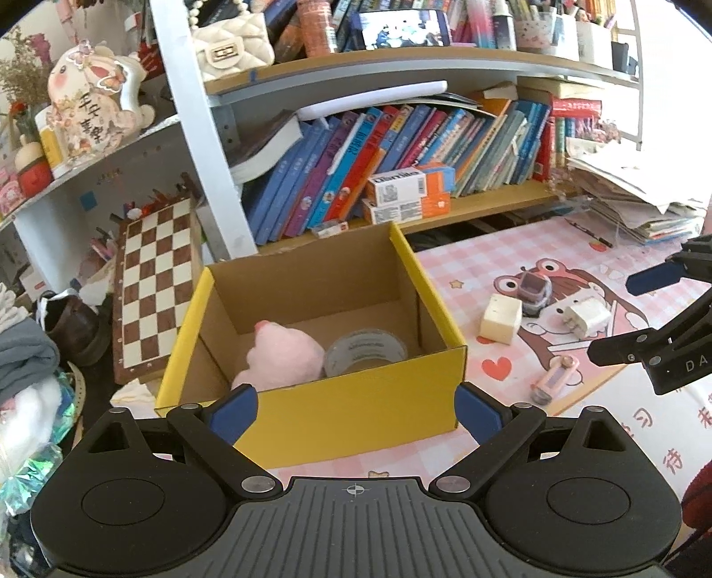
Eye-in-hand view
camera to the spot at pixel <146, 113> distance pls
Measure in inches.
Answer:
The spot at pixel <146, 113> sits about 13.1 in away.
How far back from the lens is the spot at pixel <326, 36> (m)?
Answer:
The spot at pixel <326, 36> sits about 0.337 m away.
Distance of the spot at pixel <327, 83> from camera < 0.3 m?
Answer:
no
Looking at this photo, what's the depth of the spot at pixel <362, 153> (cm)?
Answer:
Estimated at 50.9 cm.
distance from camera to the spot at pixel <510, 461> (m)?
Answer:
That's 0.064 m.
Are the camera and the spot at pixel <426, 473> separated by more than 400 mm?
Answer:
no
